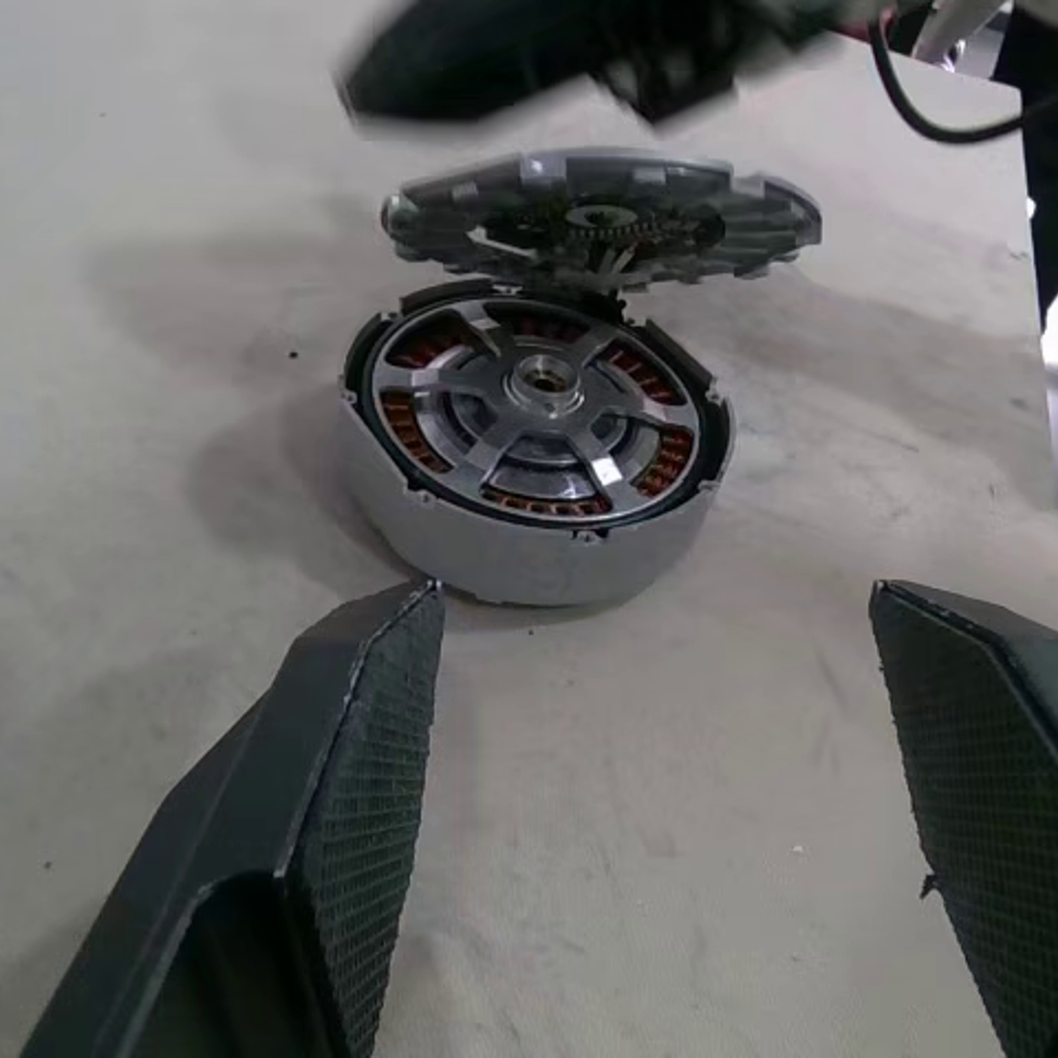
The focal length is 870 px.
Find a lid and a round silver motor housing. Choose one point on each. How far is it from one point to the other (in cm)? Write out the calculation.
Lid: at (591, 219), depth ≈ 17.9 cm
Round silver motor housing: at (543, 441), depth ≈ 18.2 cm
Difference across the image ≈ 4.7 cm
Depth difference = 18.2 - 17.9 = 0.3 cm
Total distance = sqrt(difference across the image^2 + depth difference^2) = sqrt(4.7^2 + 0.3^2) = 4.7 cm
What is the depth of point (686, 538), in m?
0.189
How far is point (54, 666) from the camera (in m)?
0.148
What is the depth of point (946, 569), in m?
0.214
